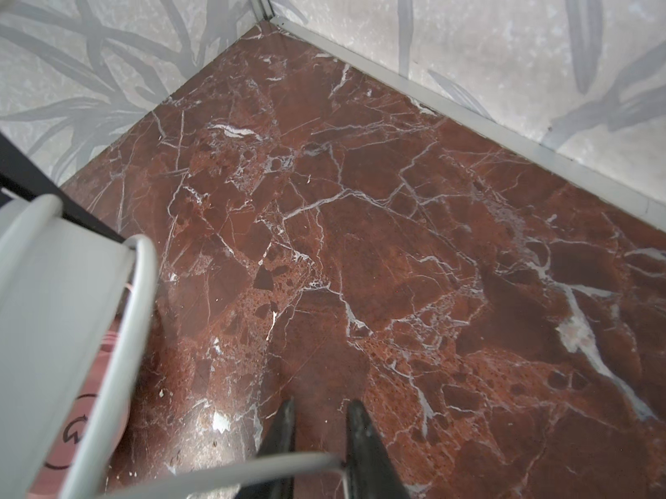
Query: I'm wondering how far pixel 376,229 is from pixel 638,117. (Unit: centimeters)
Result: 21.5 centimeters
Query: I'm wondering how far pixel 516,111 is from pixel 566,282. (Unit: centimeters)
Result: 17.7 centimeters
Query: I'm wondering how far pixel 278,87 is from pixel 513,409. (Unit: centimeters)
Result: 47.4 centimeters
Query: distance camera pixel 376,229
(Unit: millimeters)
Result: 293 millimeters
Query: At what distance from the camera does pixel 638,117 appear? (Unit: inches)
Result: 9.1 inches
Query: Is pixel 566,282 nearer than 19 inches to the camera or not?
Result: Yes
